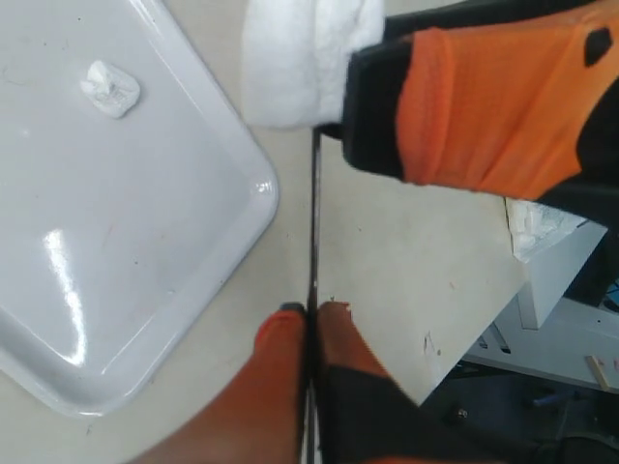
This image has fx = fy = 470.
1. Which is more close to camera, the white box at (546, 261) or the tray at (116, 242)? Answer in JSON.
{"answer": "tray"}
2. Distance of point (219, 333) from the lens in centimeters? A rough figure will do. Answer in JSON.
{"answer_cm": 31}
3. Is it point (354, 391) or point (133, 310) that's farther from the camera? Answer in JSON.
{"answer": "point (133, 310)"}
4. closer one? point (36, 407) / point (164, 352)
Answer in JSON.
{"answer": "point (36, 407)"}
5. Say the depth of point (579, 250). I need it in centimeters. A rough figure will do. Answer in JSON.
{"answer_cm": 102}
